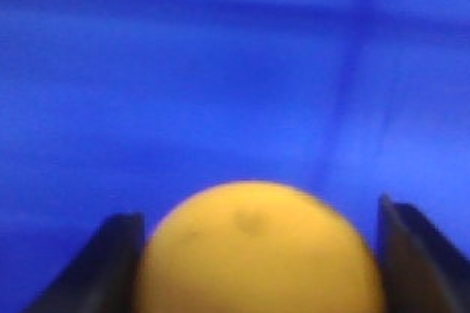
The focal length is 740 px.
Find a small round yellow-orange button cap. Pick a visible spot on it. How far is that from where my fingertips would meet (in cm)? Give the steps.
Where the fingertips would meet: pixel (261, 264), depth ~ 11.7 cm
Small round yellow-orange button cap: pixel (259, 301), depth ~ 9.5 cm
Ahead = object depth - fingertip depth = 9.5 - 11.7 = -2.2 cm
Right of the fingertips ~ 0.0 cm
Down from the fingertips ~ -0.1 cm
Total distance = sqrt(ahead**2 + right**2 + down**2) = sqrt((-2.2)**2 + 0.0**2 + (-0.1)**2) = 2.2 cm
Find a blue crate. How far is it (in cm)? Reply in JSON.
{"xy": [65, 5], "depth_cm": 12.4}
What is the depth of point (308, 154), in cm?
15.8
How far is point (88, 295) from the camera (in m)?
0.09
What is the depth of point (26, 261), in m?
0.22
